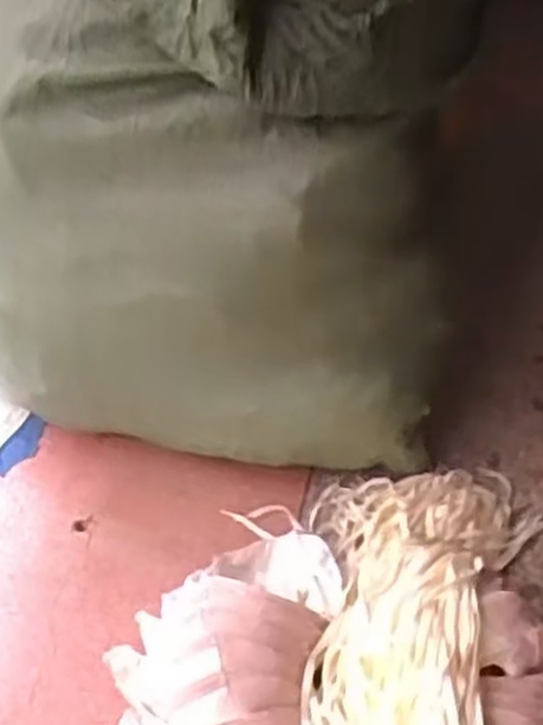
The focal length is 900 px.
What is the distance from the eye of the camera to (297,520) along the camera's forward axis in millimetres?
1195

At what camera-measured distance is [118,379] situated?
1197 millimetres

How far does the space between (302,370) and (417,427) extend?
18.7cm

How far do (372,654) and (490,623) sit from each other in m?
0.127

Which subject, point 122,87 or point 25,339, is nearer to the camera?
point 122,87

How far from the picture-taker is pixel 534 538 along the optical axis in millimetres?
1163

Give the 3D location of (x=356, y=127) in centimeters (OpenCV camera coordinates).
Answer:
(9.8, -26.8, 107.5)

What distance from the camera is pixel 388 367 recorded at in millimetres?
1205

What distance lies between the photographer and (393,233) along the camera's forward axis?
1.246 meters

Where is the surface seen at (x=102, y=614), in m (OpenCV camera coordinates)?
(-0.206, 0.306, 1.068)

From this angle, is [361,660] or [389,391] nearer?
[361,660]

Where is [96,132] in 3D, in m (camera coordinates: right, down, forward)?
(-0.202, -0.262, 1.067)

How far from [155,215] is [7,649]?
0.540 m

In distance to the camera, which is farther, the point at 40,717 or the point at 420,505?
the point at 420,505

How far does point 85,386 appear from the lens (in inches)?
47.89

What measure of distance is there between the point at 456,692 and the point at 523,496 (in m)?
0.484

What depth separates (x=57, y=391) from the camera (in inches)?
48.50

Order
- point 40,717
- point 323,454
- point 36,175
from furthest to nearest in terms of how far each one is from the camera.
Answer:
point 323,454, point 36,175, point 40,717

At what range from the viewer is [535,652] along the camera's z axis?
2.861 ft

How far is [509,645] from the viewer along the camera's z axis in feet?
2.856

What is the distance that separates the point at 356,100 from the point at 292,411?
0.386m

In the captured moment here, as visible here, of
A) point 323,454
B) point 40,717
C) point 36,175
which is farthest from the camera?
point 323,454

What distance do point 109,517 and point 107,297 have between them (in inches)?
11.55
